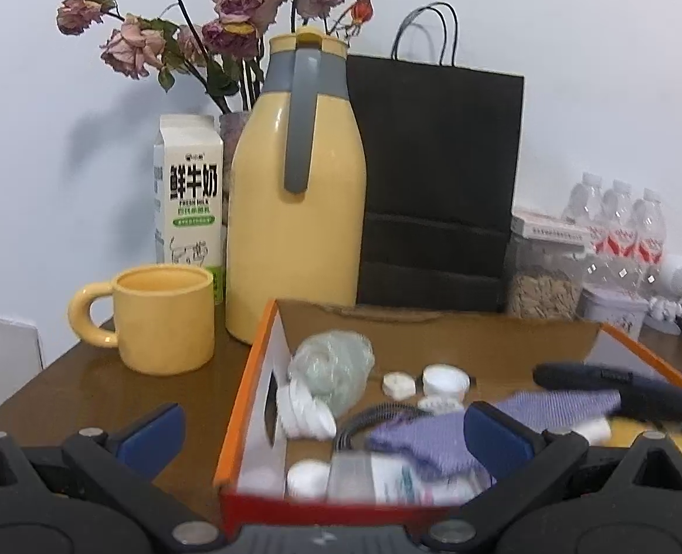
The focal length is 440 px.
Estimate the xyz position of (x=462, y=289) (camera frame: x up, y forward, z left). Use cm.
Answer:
(-1.5, 54.2, -15.5)

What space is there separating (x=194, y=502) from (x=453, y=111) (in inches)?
19.19

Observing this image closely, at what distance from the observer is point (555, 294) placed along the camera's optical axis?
0.525 metres

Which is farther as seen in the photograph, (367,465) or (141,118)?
(141,118)

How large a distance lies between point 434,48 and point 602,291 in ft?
1.391

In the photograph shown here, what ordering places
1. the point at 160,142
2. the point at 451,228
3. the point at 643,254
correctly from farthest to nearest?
the point at 643,254, the point at 451,228, the point at 160,142

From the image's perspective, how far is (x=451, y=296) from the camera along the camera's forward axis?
0.546 m

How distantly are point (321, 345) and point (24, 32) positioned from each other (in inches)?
32.66

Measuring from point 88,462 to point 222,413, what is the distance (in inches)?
9.93

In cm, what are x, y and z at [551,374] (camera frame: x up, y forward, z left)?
(-7.5, 31.2, -16.7)

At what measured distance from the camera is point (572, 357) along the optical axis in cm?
39.0

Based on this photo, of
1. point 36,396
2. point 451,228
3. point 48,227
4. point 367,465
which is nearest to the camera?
point 367,465

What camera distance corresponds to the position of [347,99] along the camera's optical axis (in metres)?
0.412

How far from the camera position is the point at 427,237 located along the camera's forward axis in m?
0.534

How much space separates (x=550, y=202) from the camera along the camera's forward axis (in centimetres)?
62.5

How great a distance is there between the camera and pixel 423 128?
1.672 ft

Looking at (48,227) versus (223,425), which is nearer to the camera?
(223,425)

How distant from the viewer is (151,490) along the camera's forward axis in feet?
0.218

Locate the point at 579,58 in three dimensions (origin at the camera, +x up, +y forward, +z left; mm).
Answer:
(348, 556, -377)

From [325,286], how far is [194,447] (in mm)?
202

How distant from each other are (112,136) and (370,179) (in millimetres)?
440

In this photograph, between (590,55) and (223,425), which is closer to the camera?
(223,425)

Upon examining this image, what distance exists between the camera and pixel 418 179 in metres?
0.524
